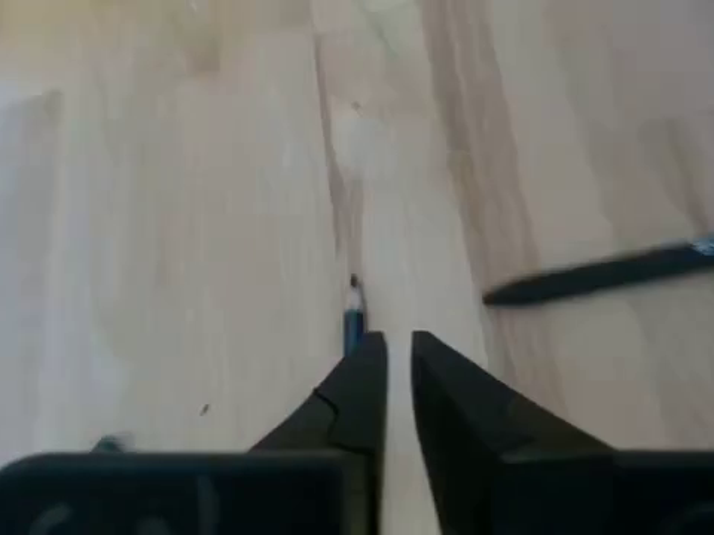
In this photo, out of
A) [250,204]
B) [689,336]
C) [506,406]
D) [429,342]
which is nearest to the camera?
[506,406]

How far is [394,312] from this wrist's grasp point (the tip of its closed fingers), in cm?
6.0

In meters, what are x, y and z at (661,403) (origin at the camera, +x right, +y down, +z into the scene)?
(0.089, 0.040, 0.140)

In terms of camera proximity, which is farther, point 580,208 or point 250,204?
point 250,204

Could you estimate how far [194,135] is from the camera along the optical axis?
0.215 m

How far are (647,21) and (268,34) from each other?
0.153m

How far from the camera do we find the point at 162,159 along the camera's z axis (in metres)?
0.216

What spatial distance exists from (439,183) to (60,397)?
177 millimetres

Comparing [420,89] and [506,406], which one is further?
[420,89]

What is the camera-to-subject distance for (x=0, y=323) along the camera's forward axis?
8.57 inches

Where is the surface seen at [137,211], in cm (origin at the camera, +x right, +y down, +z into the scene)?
(-9.7, -2.5, 21.2)

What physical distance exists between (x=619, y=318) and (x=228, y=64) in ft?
0.629

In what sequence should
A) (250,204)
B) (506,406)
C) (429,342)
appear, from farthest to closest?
(250,204), (429,342), (506,406)

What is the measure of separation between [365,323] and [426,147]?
70mm

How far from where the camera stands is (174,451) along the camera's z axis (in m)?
0.184

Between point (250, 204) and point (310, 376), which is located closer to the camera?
point (310, 376)

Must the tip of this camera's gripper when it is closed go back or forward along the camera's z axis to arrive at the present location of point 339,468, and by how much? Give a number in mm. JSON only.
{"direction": "back", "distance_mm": 75}

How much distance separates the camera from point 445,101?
0.607 feet

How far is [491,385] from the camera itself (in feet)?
0.251

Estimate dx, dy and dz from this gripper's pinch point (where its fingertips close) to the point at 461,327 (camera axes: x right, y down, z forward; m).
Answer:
(0.026, 0.000, 0.052)

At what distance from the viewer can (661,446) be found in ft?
0.451

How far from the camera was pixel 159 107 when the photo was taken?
8.86 inches

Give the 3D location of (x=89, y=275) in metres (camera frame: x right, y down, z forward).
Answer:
(-0.118, 0.004, 0.211)

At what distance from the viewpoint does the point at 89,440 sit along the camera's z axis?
7.45 inches

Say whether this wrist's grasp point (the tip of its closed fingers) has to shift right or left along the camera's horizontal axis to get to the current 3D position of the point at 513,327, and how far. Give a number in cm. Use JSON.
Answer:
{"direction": "right", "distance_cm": 4.2}

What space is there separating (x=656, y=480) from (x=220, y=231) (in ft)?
0.600

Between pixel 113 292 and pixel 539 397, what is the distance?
17.3cm
